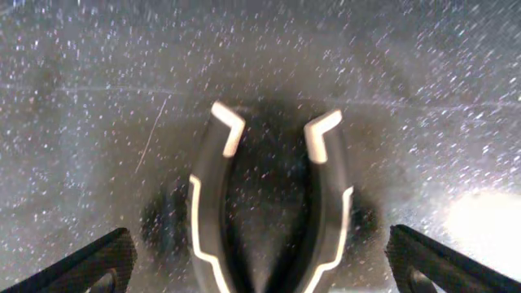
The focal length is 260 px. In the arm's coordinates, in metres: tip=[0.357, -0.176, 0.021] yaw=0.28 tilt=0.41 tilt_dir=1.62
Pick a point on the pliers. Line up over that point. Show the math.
Pliers: at (210, 195)
Where the gripper would land: (254, 235)
Gap right in the picture ≈ -0.015 m
Gap up in the picture ≈ 0.020 m
Picture right, in the arm's axes = (cos(yaw), sin(yaw)) = (cos(0.28), sin(0.28)) = (0.961, 0.276)
Picture up, in the arm's axes = (-sin(yaw), cos(yaw)) = (-0.276, 0.961)
Move = gap right × picture right + gap up × picture up = -0.015 × (0.961, 0.276) + 0.020 × (-0.276, 0.961) = (-0.020, 0.015) m
New position = tip + move = (0.357, -0.176) + (-0.020, 0.015) = (0.337, -0.161) m
Length of the move = √((-0.020)² + 0.015²) = 0.025 m
Lined up before the move (within 0.02 m)? 0.025 ≥ 0.02, so no
